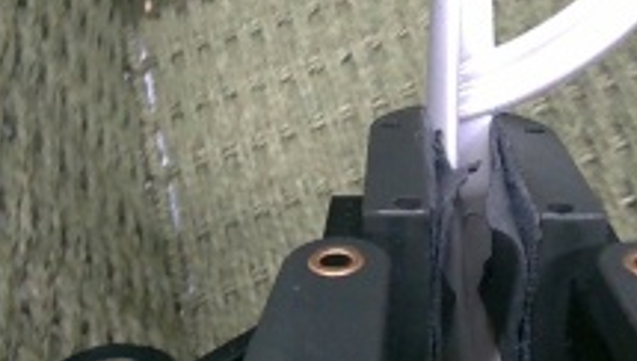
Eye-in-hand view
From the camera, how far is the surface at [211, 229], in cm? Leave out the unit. 24.2
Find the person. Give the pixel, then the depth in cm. Not in this picture.
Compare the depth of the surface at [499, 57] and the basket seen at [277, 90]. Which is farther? basket seen at [277, 90]
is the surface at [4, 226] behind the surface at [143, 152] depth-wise No.
